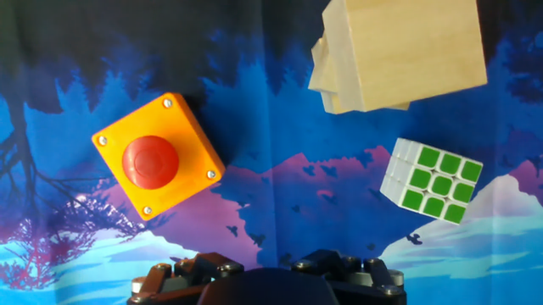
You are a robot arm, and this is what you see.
pixel 494,121 camera distance:
36.3 cm.
estimated depth of pixel 442,146:
36.6 cm.
pixel 310,114 z-depth:
36.0 cm.
farther one between pixel 431,91 and pixel 47,252:
Pixel 47,252.
farther target (pixel 333,186, pixel 411,80):
Pixel 333,186.
dist pixel 431,91 to pixel 310,114:
18.1 cm.
